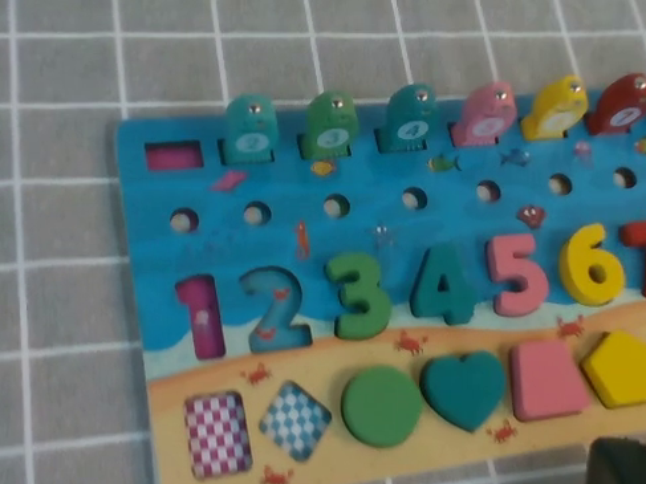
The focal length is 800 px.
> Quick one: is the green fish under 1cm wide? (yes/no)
No
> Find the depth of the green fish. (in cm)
36.4
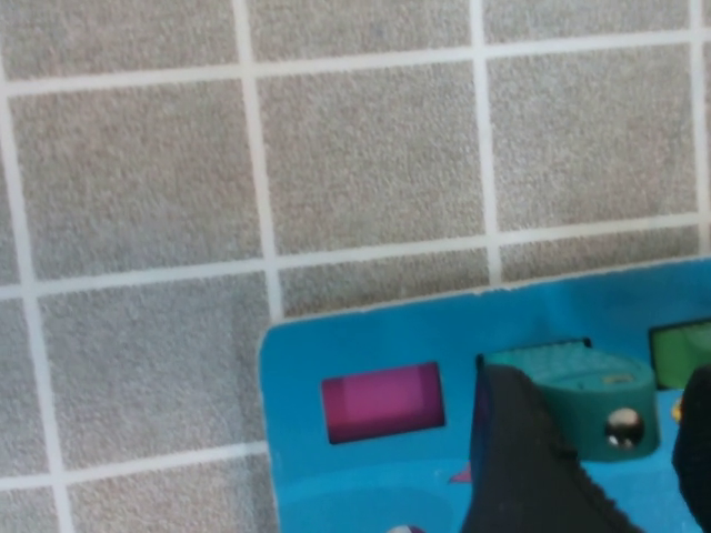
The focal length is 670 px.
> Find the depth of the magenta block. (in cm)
14.4
